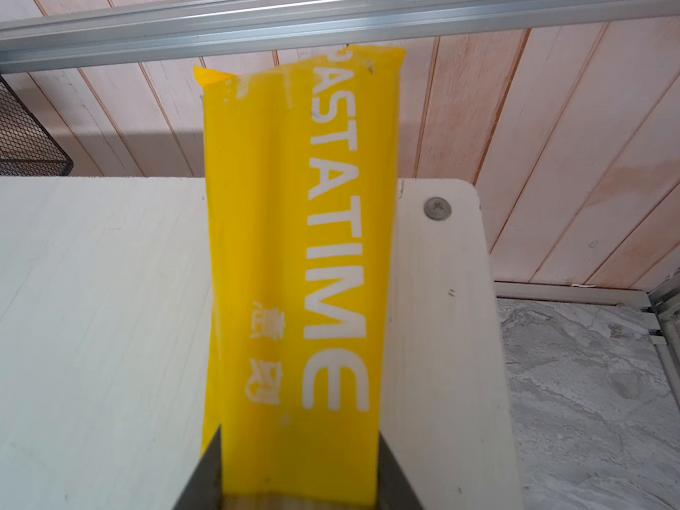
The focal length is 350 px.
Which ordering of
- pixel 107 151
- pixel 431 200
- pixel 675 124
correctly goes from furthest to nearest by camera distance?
1. pixel 107 151
2. pixel 675 124
3. pixel 431 200

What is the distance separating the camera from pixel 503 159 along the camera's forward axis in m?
0.39

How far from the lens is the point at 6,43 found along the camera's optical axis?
0.26 metres

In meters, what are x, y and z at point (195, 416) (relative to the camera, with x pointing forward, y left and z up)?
(0.132, 0.059, -0.060)

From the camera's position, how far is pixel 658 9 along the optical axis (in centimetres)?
25.4

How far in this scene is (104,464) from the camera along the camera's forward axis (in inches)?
4.88

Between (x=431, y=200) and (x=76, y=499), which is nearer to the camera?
(x=76, y=499)

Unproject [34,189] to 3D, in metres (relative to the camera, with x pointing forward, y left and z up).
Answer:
(0.205, 0.209, 0.042)

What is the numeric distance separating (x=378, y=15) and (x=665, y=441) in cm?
51.6

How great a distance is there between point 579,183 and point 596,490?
30.5 cm

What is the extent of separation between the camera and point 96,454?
126mm

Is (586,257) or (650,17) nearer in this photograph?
(650,17)

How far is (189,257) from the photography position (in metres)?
0.17

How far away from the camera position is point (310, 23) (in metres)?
0.25

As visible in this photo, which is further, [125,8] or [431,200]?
[125,8]

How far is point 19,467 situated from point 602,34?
436mm

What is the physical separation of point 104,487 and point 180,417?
35 millimetres

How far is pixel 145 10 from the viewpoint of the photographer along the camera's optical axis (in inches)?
10.22

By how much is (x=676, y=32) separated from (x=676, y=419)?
0.39 m

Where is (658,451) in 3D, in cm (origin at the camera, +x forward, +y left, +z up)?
(43.9, -33.8, -19.8)

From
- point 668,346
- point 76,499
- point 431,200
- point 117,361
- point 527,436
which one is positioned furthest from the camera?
point 668,346

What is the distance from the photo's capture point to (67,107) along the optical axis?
1.173 feet

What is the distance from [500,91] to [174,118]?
0.33m
